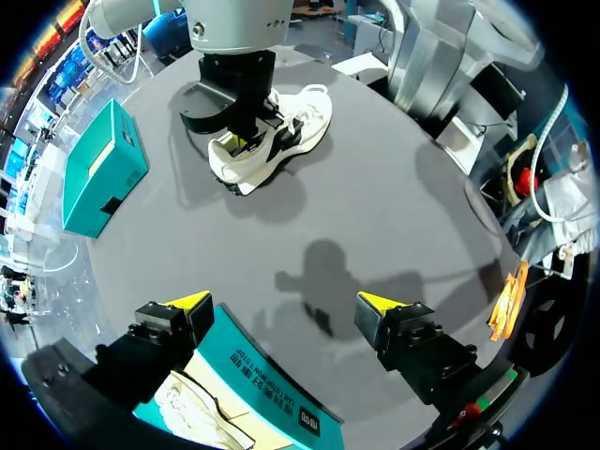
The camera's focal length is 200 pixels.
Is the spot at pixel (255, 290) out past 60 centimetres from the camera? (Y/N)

N.

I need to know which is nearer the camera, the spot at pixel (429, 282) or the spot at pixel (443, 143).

spot at pixel (429, 282)

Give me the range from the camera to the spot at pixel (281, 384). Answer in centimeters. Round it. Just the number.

26

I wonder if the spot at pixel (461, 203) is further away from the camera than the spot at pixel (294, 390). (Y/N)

Y.

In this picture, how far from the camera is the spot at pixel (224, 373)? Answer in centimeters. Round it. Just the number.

18

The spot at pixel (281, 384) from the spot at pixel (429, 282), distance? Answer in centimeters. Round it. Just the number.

33

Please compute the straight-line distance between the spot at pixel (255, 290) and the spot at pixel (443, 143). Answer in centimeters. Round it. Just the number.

89

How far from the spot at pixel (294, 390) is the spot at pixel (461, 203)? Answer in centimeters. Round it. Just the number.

53

